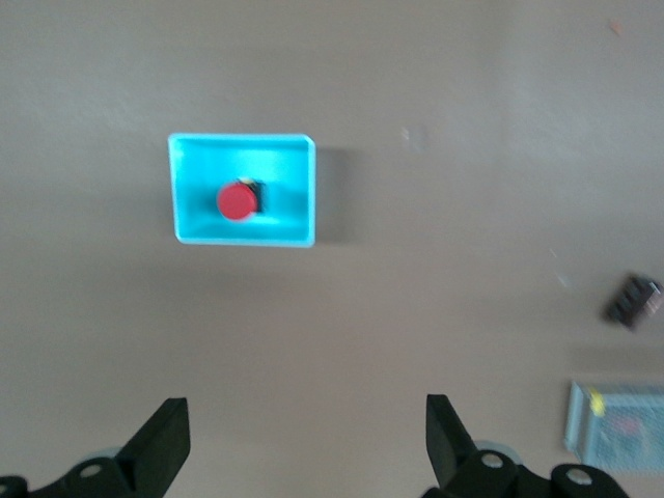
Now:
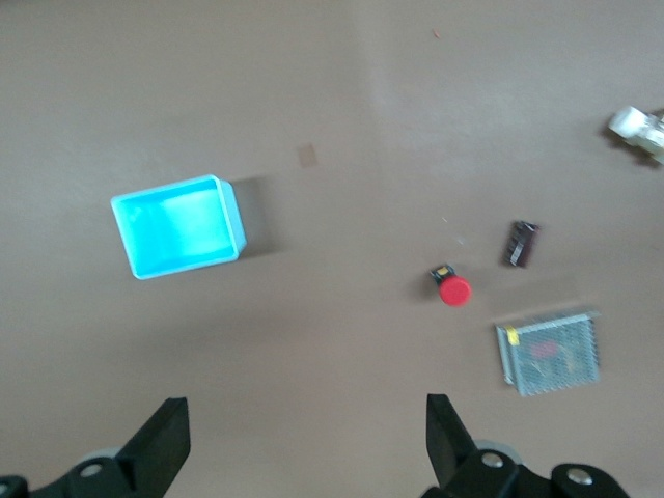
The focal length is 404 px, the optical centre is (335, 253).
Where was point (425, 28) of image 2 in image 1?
[606, 15]
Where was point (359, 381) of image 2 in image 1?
[401, 408]
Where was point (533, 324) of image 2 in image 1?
[622, 394]
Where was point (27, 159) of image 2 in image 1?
[64, 56]
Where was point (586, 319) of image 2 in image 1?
out of view
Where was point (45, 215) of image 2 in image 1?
[72, 132]
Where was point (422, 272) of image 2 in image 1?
[508, 303]
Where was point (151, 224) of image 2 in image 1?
[204, 175]
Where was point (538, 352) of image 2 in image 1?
[618, 427]
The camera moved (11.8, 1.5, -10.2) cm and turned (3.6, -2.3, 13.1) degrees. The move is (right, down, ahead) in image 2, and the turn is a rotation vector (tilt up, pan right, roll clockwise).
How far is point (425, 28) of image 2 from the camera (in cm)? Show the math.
Same point in image 1: (606, 15)
Lens distortion: small
With the camera's turn undone = (606, 15) rotated by (-3.6, 2.3, -13.1) degrees = (561, -13)
Disparity in x = 561 - 425 = 136 px
Pixels from centre = 561 - 335 = 226 px
Depth = (focal length * move right - pixels from centre * move ahead) / disparity = (404 * 11.8 - 226 * (-10.2)) / 136 = (4767.2 - (-2305.2)) / 136 = 7072.4 / 136 = 52.0 cm
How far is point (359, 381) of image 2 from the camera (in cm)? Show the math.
Same point in image 1: (401, 408)
Lens distortion: small
With the camera's turn undone = (401, 408) rotated by (-3.6, 2.3, -13.1) degrees = (457, 417)
Disparity in x = 457 - 359 = 98 px
Pixels from centre = 457 - 335 = 122 px
Depth = (focal length * move right - pixels from centre * move ahead) / disparity = (404 * 11.8 - 122 * (-10.2)) / 98 = (4767.2 - (-1244.4)) / 98 = 6011.6 / 98 = 61.3 cm
